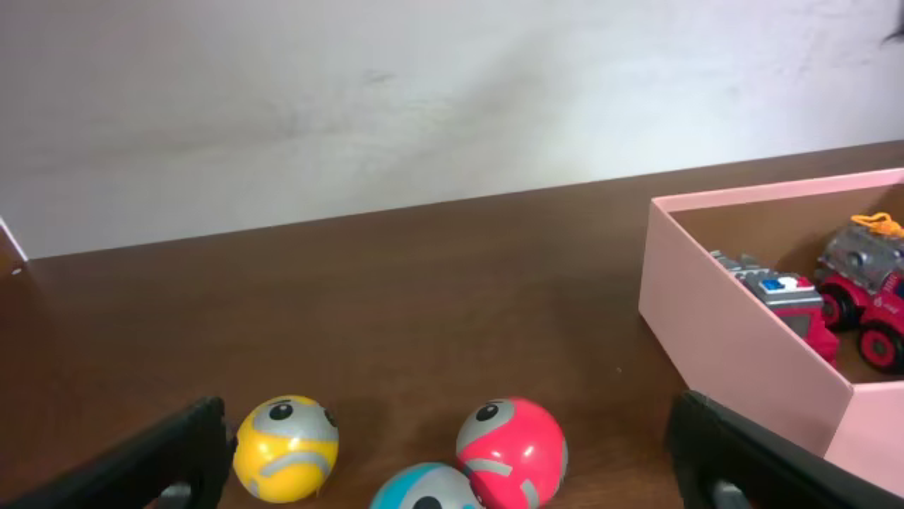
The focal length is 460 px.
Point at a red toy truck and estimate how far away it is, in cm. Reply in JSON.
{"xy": [862, 273], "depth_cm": 30.9}
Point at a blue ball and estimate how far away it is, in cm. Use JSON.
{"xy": [428, 487], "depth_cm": 20.3}
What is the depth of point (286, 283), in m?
0.491
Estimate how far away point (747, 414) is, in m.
0.240
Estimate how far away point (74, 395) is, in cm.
37.3
